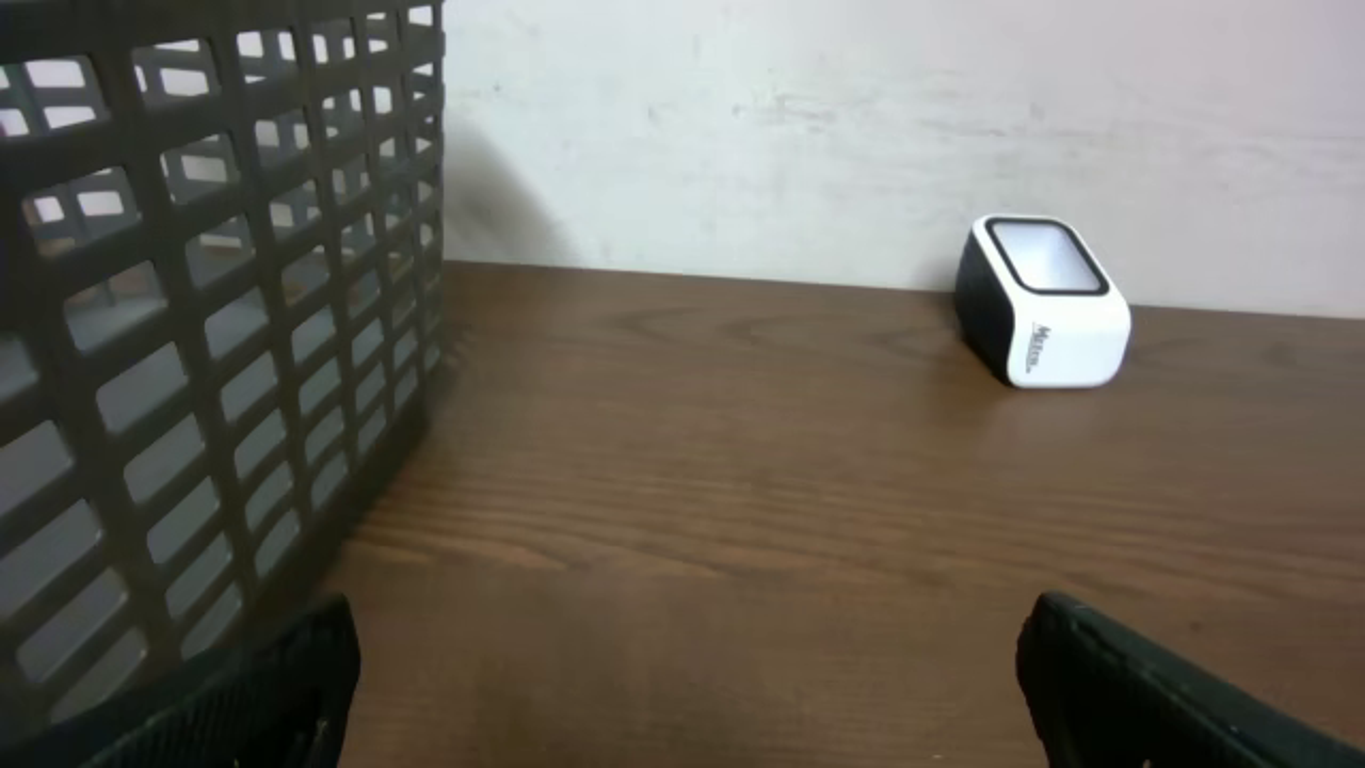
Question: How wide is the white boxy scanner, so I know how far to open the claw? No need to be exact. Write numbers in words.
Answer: Twelve centimetres

